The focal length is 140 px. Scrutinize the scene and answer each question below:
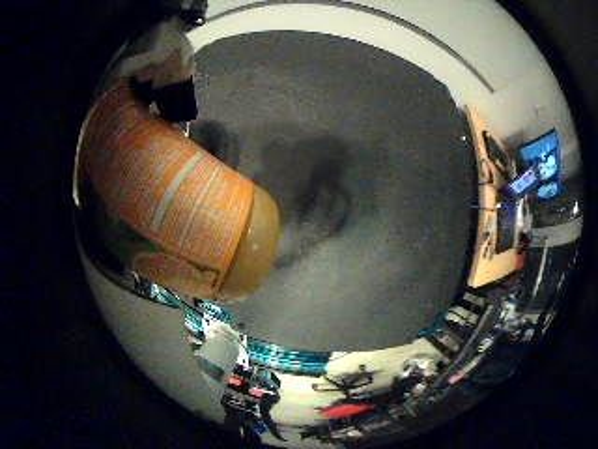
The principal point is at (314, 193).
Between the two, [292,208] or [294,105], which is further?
[294,105]

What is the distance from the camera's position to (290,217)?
0.753 feet

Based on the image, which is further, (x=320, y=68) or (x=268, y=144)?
(x=320, y=68)

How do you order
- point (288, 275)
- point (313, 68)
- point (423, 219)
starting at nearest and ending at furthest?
1. point (288, 275)
2. point (423, 219)
3. point (313, 68)

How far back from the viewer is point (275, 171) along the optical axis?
245 millimetres

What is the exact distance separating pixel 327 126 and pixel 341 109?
0.187ft

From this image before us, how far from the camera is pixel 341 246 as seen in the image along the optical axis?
228 mm

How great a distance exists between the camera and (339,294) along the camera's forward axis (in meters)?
0.208

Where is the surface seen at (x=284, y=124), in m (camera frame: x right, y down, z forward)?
(-0.083, -0.125, 0.267)

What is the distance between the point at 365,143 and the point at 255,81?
0.320m

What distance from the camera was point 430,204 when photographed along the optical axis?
260 millimetres

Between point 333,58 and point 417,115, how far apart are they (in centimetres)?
29.4

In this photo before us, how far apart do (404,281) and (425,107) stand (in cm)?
44.2

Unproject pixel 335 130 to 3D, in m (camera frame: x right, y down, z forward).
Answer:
(0.018, -0.113, 0.274)

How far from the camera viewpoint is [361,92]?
31.0 cm

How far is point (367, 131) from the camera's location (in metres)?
0.282

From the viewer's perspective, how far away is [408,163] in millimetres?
276

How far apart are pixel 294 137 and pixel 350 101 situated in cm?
15.7

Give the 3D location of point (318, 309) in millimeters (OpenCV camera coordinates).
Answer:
(-13, 211, 198)

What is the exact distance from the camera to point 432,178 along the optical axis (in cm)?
27.4

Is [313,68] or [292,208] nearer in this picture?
[292,208]

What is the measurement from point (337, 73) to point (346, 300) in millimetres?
509

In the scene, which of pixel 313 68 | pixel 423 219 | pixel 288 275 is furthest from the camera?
pixel 313 68
